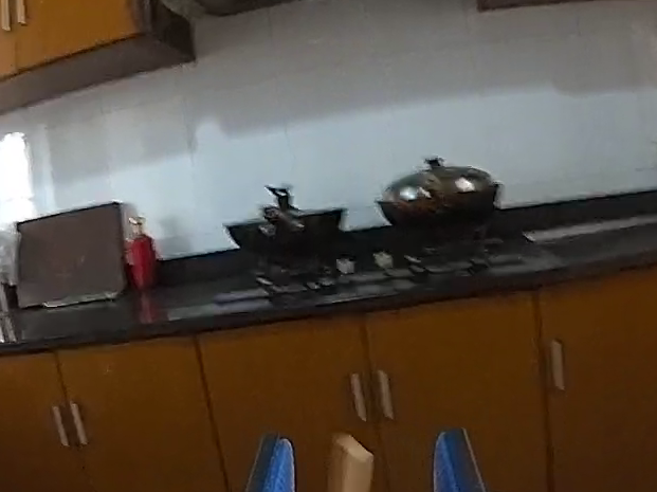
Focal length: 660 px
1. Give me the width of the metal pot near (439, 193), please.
15.3 cm
